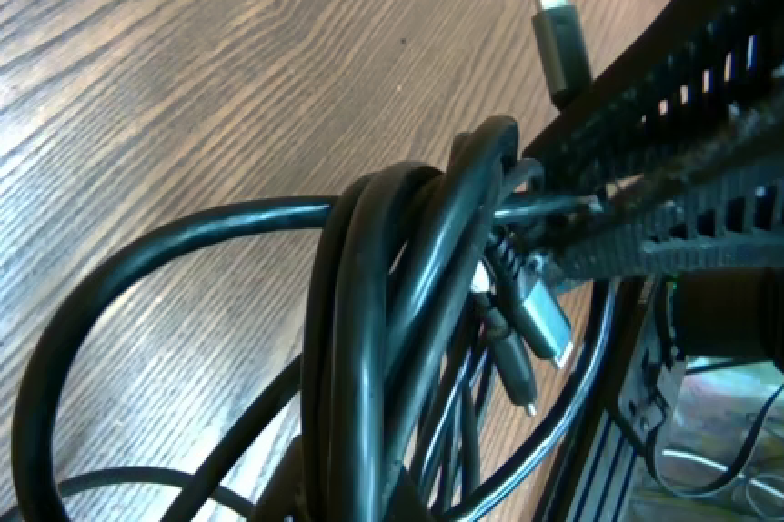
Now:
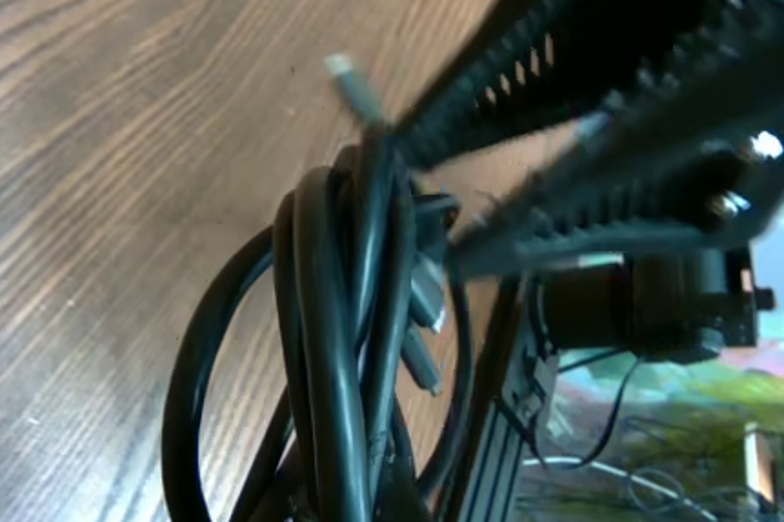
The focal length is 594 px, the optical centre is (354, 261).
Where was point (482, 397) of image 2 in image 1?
[592, 407]
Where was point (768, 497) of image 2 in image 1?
out of view
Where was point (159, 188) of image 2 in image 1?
[254, 175]
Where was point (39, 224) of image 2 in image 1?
[130, 216]
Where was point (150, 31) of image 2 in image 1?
[250, 2]
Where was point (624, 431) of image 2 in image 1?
[744, 427]
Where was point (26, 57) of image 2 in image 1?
[120, 36]
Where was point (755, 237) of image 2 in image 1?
moved
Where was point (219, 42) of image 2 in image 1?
[324, 12]
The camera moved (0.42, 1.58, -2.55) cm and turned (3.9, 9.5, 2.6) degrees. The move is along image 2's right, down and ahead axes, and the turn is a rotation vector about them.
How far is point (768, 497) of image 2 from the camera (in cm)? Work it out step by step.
Match in image 1: out of view, so can't triangulate
Estimated depth ~ 125.1 cm
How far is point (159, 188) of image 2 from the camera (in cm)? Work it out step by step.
Match in image 1: (254, 175)
Lens distortion: small
With the camera's turn undone = (254, 175) rotated by (-3.9, -9.5, -2.6) degrees = (147, 220)
Shift in y = 220 - 188 = 32 px
Pixels from centre = 220 - 261 = -41 px
Depth = (focal length * move down - pixels from centre * move ahead) / shift = (594 * 1.58 - (-41) * (-2.55)) / 32 = (938.52 - 104.55) / 32 = 833.97 / 32 = 26.1 cm
